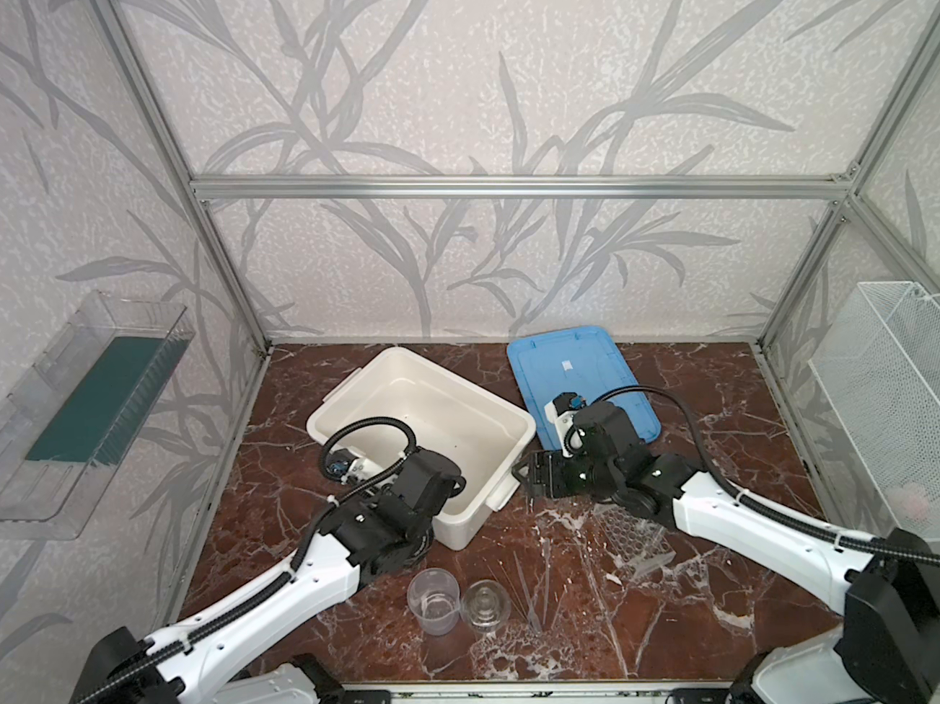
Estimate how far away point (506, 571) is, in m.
0.890
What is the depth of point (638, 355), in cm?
121.5
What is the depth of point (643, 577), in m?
0.887
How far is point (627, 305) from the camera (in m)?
1.214
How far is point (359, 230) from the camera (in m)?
1.060
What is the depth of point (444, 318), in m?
1.234
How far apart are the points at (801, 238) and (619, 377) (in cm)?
45.6
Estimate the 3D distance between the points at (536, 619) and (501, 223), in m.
0.727
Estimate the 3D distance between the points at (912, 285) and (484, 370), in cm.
76.9
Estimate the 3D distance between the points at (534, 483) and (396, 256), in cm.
60.4
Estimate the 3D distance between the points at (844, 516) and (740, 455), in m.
0.216
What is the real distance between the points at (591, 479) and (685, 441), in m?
0.444
